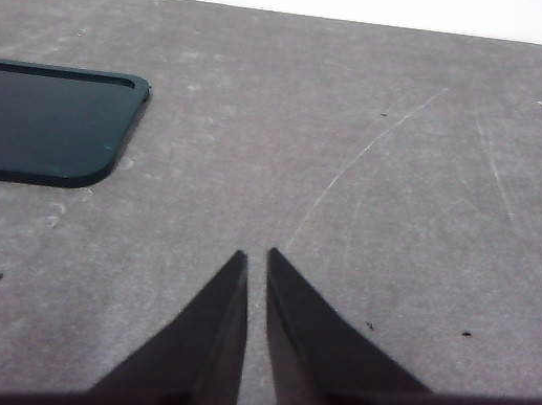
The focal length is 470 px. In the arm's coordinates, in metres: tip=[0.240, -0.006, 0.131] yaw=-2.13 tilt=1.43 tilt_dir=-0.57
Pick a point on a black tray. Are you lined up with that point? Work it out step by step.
Black tray: pixel (12, 121)
Where the gripper would land if lowered vertically: below the picture
Offset right in the picture ≈ -0.179 m
Offset up in the picture ≈ 0.233 m
Picture right, in the arm's axes = (cos(yaw), sin(yaw)) = (cos(-2.13), sin(-2.13)) = (-0.531, -0.848)
Picture up, in the arm's axes = (-sin(yaw), cos(yaw)) = (0.848, -0.531)
Move = offset right × picture right + offset up × picture up = -0.179 × (-0.531, -0.848) + 0.233 × (0.848, -0.531) = (0.293, 0.028) m
Target = tip + move = (0.240, -0.006) + (0.293, 0.028) = (0.533, 0.022) m
Length of the move = √(0.293² + 0.028²) = 0.294 m
Lined up (within 0.02 m)? 0.294 ≥ 0.02, so no
